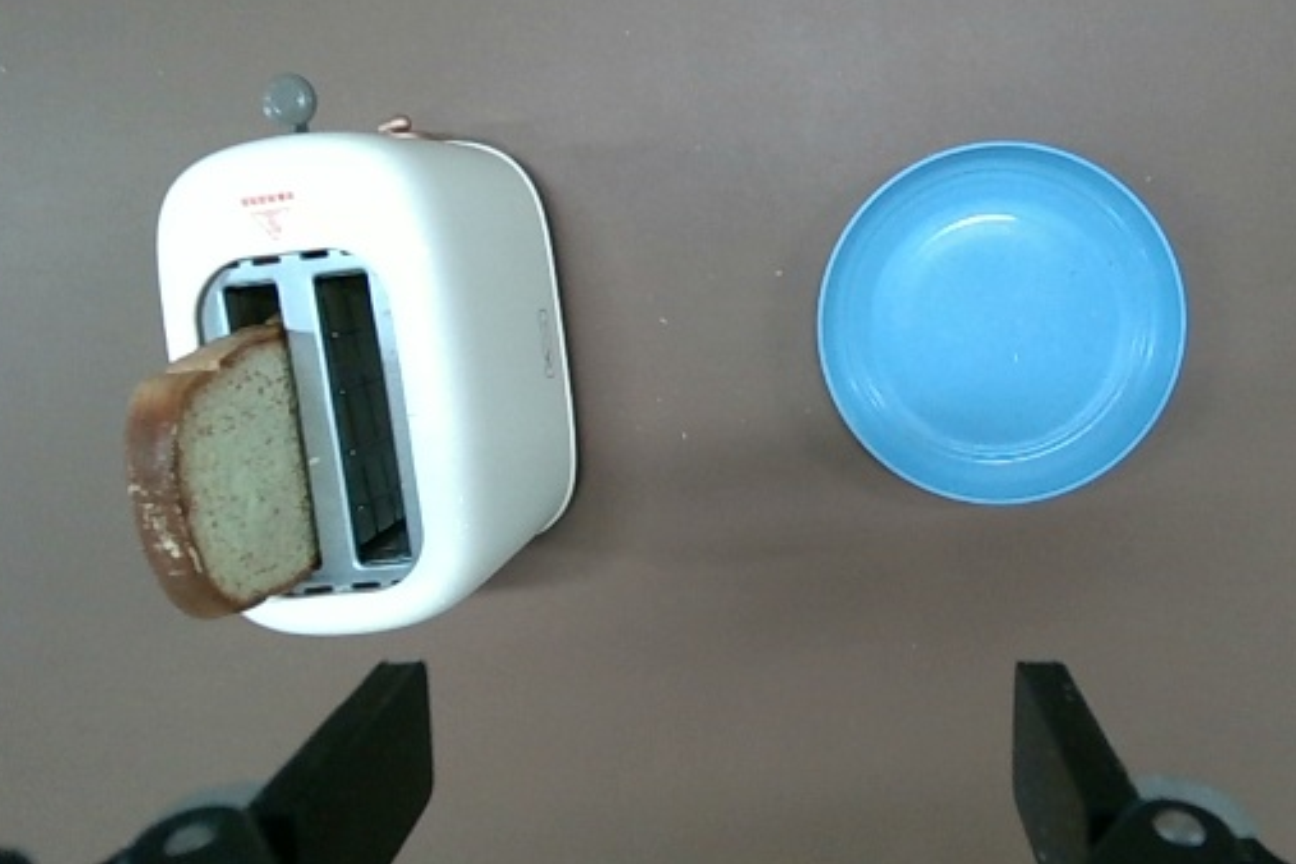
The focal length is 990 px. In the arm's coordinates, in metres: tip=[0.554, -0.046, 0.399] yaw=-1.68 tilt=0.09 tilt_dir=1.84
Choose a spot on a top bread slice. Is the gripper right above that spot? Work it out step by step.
Top bread slice: pixel (213, 443)
Spot straight below the gripper: (830, 333)
Offset right in the picture ~ -0.225 m
Offset up in the picture ~ -0.011 m
Picture right, in the arm's axes = (cos(yaw), sin(yaw)) = (cos(-1.68), sin(-1.68)) = (-0.109, -0.994)
Picture up, in the arm's axes = (-sin(yaw), cos(yaw)) = (0.994, -0.109)
Move = offset right * picture right + offset up * picture up = -0.225 * (-0.109, -0.994) + (-0.011) * (0.994, -0.109) = (0.014, 0.225) m
Goal = tip + move = (0.554, -0.046) + (0.014, 0.225) = (0.568, 0.179) m
Length of the move = sqrt(0.014**2 + 0.225**2) = 0.225 m
Lined up (within 0.02 m)? 0.225 >= 0.02, so no
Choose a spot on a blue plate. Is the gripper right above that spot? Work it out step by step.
Blue plate: pixel (1003, 315)
Spot straight below the gripper: (830, 333)
Offset right in the picture ~ 0.096 m
Offset up in the picture ~ 0.007 m
Picture right, in the arm's axes = (cos(yaw), sin(yaw)) = (cos(-1.68), sin(-1.68)) = (-0.109, -0.994)
Picture up, in the arm's axes = (-sin(yaw), cos(yaw)) = (0.994, -0.109)
Move = offset right * picture right + offset up * picture up = 0.096 * (-0.109, -0.994) + 0.007 * (0.994, -0.109) = (-0.004, -0.096) m
Goal = tip + move = (0.554, -0.046) + (-0.004, -0.096) = (0.550, -0.142) m
Length of the move = sqrt((-0.004)**2 + (-0.096)**2) = 0.096 m
Lined up (within 0.02 m)? 0.096 >= 0.02, so no
